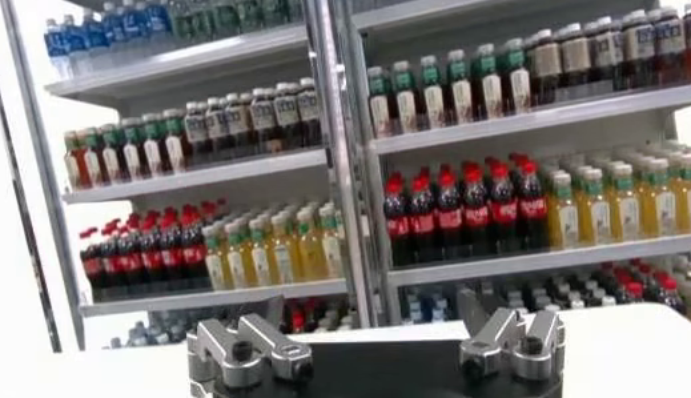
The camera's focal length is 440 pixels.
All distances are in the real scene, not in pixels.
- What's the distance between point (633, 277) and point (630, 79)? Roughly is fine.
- 53 cm
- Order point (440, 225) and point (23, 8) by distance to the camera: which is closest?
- point (440, 225)
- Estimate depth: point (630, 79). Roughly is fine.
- 107 cm
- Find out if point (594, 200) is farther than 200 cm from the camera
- no
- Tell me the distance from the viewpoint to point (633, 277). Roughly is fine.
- 118 cm
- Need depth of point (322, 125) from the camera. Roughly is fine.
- 109 cm
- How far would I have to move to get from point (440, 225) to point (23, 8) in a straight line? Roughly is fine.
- 216 cm
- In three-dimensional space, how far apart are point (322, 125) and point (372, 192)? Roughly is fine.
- 25 cm
